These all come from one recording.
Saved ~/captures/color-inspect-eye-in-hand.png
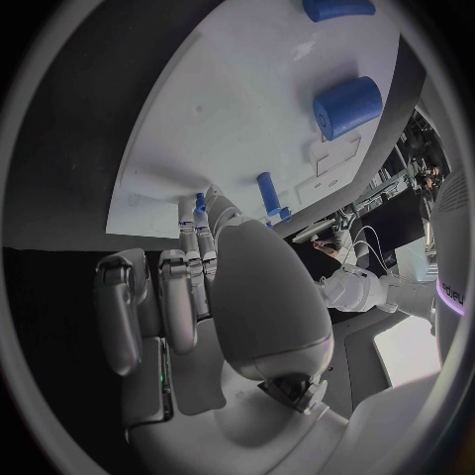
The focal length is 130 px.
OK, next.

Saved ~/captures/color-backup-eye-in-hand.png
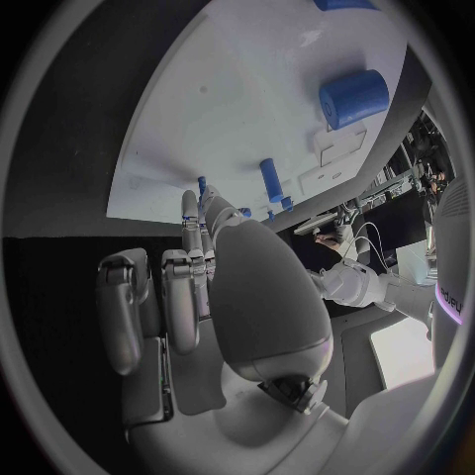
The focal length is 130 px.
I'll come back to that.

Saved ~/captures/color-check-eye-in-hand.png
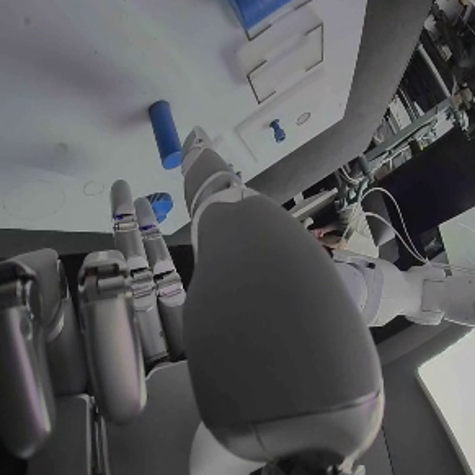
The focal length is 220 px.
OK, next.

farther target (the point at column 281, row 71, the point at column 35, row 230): The point at column 35, row 230
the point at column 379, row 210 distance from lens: 50.8 in
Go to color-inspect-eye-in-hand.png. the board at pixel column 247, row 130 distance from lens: 3.6 in
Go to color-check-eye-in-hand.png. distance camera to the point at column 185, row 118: 6.8 in
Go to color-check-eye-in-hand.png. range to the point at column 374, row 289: 13.0 in
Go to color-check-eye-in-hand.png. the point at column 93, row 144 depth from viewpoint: 5.3 in
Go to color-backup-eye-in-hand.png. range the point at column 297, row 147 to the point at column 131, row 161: 6.9 in
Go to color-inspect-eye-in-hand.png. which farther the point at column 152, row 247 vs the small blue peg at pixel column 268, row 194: The point at column 152, row 247
